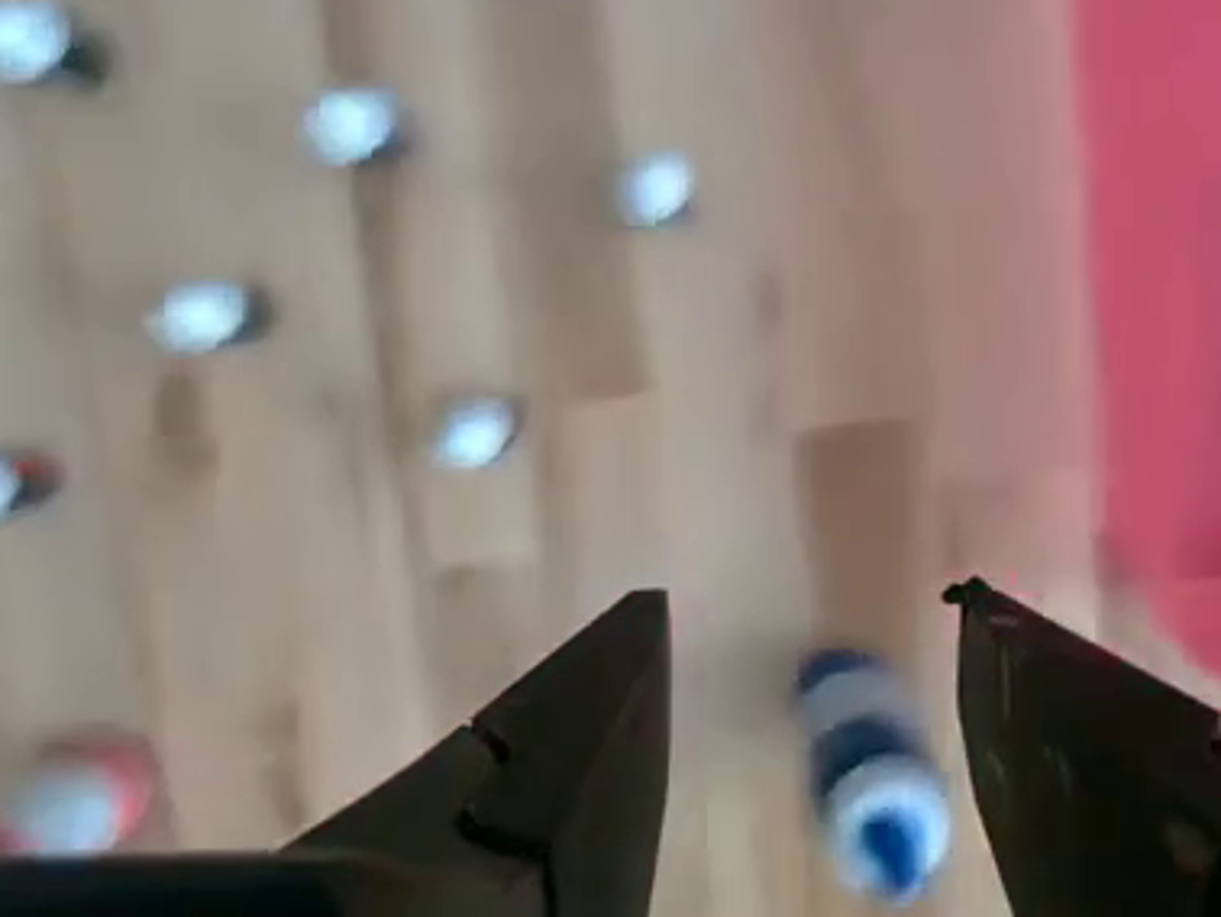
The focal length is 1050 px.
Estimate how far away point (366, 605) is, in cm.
34.2
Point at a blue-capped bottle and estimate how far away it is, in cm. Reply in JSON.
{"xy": [867, 766], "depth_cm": 26.2}
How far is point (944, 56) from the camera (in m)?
0.323
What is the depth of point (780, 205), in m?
0.328
